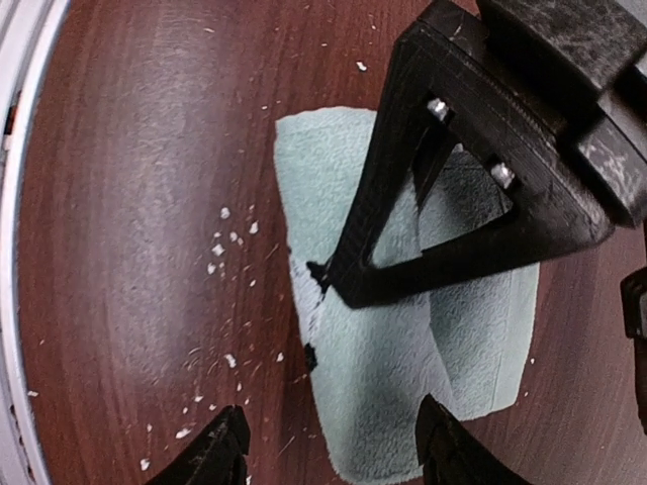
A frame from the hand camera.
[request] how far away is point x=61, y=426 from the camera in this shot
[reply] 12cm
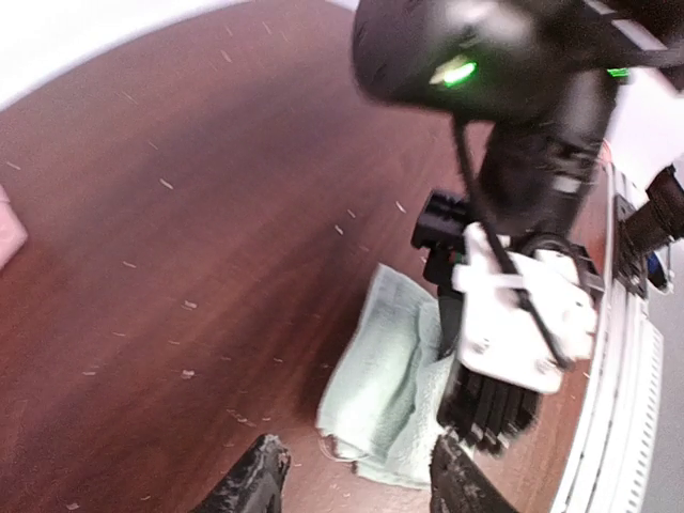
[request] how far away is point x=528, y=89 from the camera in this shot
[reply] 10cm
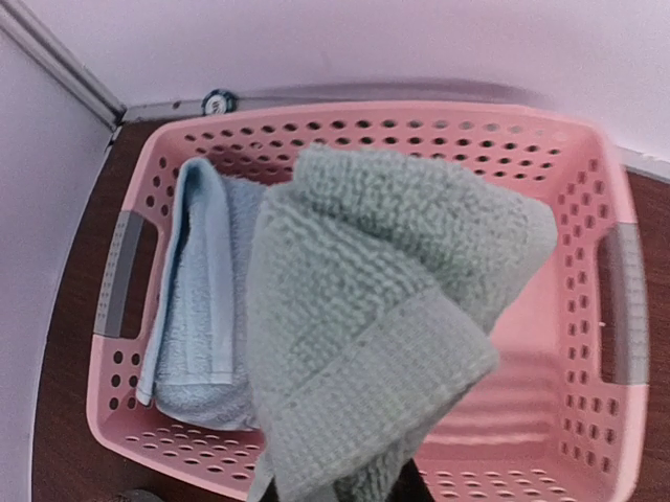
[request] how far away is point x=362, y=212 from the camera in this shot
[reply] 7cm
